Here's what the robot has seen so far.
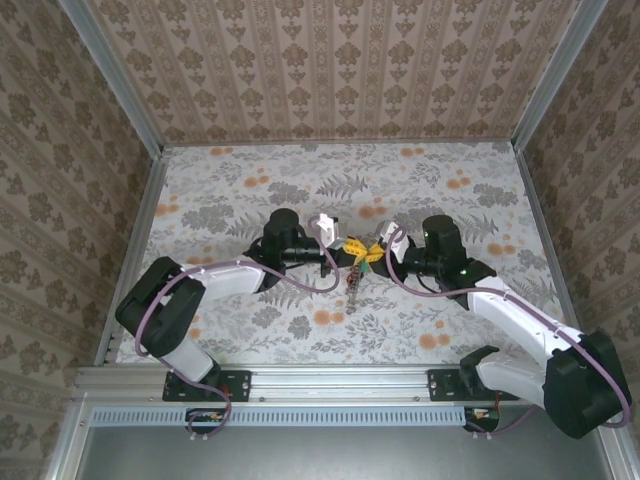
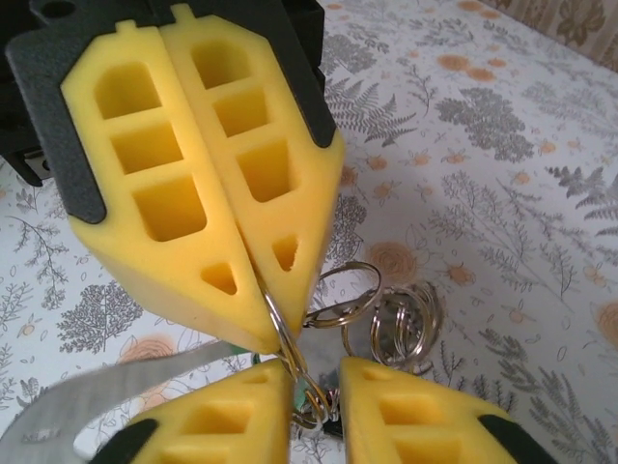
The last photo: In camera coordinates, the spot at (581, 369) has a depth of 25 centimetres.
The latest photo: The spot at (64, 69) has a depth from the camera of 7 centimetres.
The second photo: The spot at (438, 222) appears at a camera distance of 33 centimetres.
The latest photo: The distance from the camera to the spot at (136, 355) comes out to 26 centimetres.
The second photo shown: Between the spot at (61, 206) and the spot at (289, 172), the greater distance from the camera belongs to the spot at (61, 206).
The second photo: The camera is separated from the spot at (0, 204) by 36 centimetres.
